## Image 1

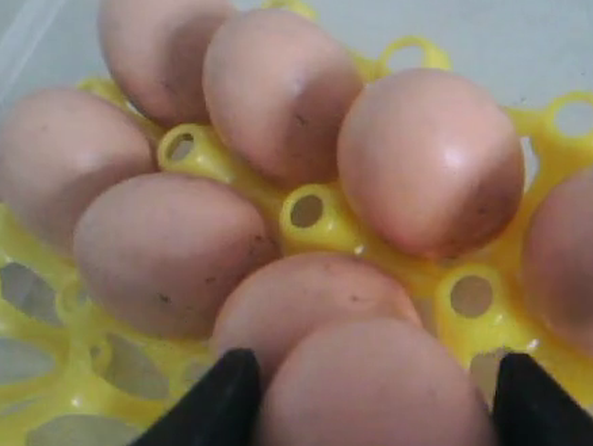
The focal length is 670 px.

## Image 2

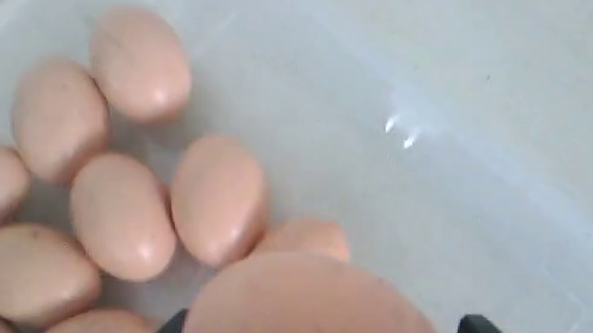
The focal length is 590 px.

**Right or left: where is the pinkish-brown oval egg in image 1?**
Right.

